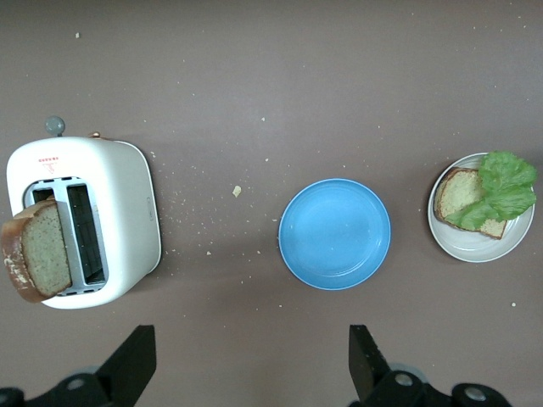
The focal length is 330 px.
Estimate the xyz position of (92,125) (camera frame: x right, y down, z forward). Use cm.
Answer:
(-30.9, -13.8, 55.4)

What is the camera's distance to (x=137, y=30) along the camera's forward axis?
0.54m

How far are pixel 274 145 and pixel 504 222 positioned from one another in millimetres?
443

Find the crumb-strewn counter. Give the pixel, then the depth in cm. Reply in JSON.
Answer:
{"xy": [254, 93], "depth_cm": 56.4}

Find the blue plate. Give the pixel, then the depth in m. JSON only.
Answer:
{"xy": [334, 233], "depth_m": 0.596}

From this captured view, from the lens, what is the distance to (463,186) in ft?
1.92

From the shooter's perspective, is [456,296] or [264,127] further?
[456,296]

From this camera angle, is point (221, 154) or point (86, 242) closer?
point (86, 242)

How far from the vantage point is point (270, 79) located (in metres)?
0.56

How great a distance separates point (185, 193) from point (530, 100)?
2.124ft

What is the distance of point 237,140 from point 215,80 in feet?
0.35

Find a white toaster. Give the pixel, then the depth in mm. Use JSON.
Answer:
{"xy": [102, 213], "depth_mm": 413}

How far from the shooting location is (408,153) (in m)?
0.59

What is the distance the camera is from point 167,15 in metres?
0.54

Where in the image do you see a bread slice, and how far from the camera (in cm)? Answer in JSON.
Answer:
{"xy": [38, 259], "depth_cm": 36.4}

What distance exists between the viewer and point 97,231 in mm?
416

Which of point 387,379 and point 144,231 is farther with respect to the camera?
point 144,231

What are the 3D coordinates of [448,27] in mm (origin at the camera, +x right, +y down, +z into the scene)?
(305, -315, 571)

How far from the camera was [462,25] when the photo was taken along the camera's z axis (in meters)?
0.57

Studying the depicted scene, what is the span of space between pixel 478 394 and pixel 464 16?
674 millimetres

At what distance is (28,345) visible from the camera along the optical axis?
23.30 inches
